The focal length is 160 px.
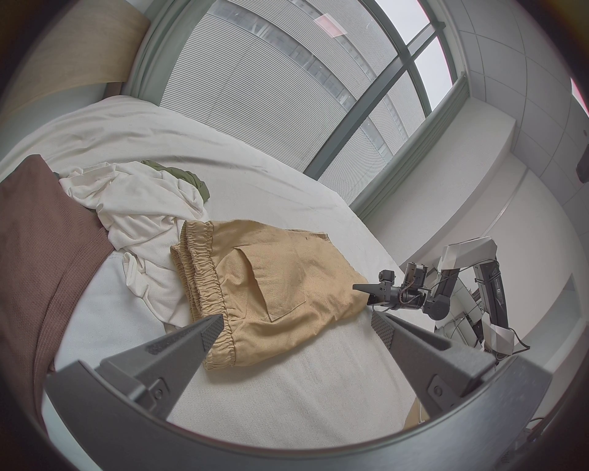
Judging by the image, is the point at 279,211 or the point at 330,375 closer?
the point at 330,375

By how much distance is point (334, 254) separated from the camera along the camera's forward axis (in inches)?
19.24

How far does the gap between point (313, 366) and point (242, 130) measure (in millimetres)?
1308

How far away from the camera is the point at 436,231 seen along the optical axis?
57.24 inches

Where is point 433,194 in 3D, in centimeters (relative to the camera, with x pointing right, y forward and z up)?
(165.3, 148.2, 49.0)

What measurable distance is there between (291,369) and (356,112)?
65.98 inches

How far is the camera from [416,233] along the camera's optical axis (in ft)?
5.306

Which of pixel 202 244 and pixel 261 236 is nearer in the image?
pixel 202 244

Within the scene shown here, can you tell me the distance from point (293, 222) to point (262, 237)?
0.221 m

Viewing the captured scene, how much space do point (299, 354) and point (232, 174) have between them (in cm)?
51.0

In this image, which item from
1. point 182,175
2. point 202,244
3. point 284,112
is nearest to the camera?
point 202,244

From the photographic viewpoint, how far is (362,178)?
66.26 inches

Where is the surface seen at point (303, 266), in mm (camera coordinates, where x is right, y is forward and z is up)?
(19, 345, -66)

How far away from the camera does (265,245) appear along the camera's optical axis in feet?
0.898

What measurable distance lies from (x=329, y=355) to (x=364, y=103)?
5.550 ft

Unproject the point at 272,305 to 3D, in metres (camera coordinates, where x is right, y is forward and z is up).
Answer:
(-0.028, 0.186, -0.087)

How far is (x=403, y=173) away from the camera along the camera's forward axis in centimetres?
164.1

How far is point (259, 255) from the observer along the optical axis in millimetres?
229

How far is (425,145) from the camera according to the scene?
4.675 feet

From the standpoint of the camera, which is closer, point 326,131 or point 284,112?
point 284,112

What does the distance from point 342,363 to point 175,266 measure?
306 mm

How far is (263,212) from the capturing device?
0.426 m

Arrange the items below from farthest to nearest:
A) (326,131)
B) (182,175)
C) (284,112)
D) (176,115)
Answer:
1. (326,131)
2. (284,112)
3. (176,115)
4. (182,175)
